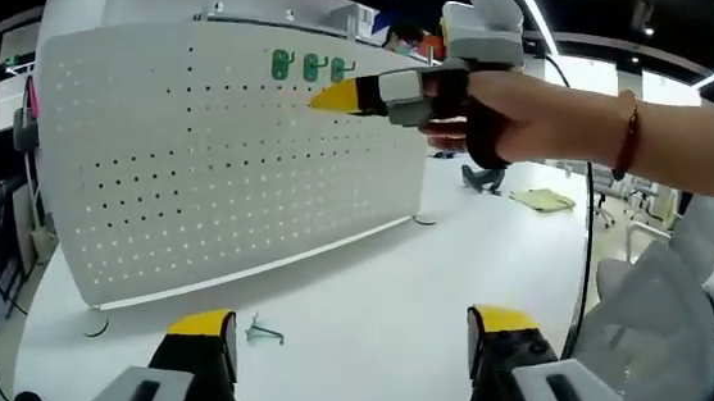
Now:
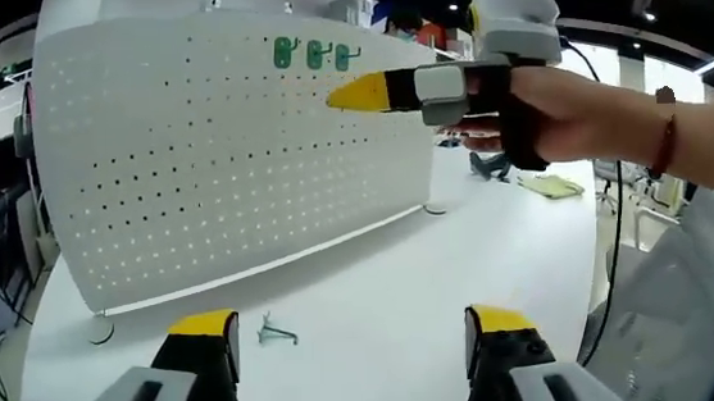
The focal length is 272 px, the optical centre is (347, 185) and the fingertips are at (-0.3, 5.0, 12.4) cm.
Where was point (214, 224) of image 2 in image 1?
[210, 227]
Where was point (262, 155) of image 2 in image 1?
[257, 163]
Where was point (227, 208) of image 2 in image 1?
[222, 212]
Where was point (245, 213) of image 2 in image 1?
[239, 217]
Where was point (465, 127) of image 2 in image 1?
[437, 131]
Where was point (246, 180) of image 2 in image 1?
[242, 185]
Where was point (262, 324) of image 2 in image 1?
[251, 324]
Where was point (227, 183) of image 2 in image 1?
[223, 188]
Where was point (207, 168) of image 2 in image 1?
[204, 173]
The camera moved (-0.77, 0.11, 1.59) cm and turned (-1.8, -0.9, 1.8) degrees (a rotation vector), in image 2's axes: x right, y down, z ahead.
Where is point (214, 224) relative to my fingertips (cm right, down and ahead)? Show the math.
Same point in image 1: (210, 227)
Lens distortion: too large to triangulate
Depth by eye ≈ 32.8 cm
Right of the camera ≈ -17.7 cm
Down from the camera ≈ 5.2 cm
From the fingertips = (right, down, depth) - fingertips = (-17.7, 5.2, 32.8) - (-0.3, 5.0, 12.4) = (-17.4, 0.2, 20.4) cm
Between the fingers? no
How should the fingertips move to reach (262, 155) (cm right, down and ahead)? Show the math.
Same point in image 1: (257, 163)
Lens distortion: small
With the camera's turn undone = (257, 163) rotated by (1.8, 0.9, -1.8) degrees = (261, 157)
Disparity in y = 157 - 155 = 2 px, too small to triangulate
Depth by eye ≈ 35.2 cm
Right of the camera ≈ -11.5 cm
Down from the camera ≈ -4.0 cm
From the fingertips = (right, down, depth) - fingertips = (-11.5, -4.0, 35.2) - (-0.3, 5.0, 12.4) = (-11.2, -9.0, 22.8) cm
Between the fingers? no
